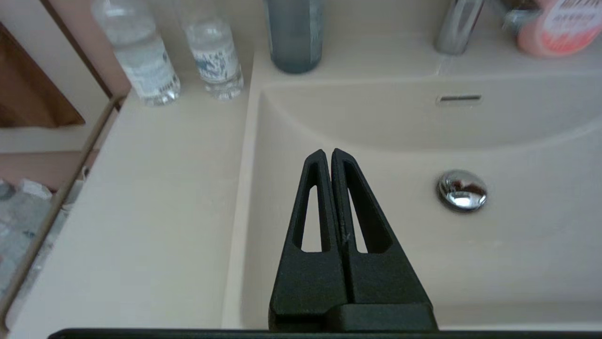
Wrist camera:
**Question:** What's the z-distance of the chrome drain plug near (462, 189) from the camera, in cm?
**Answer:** ~45 cm

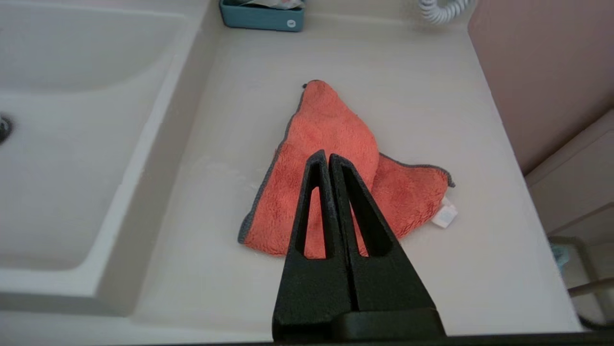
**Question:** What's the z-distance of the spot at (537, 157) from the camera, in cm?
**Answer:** ~61 cm

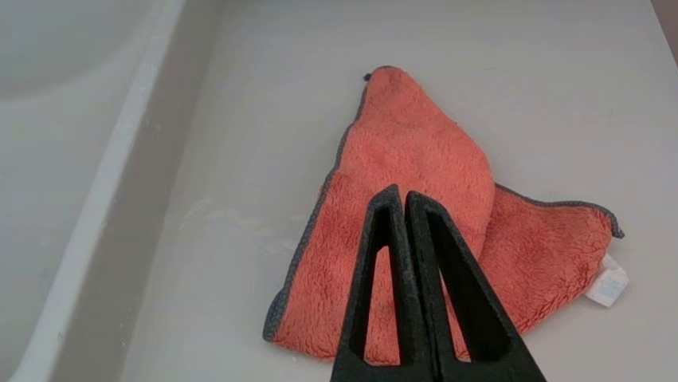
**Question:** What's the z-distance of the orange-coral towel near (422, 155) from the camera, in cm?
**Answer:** ~29 cm

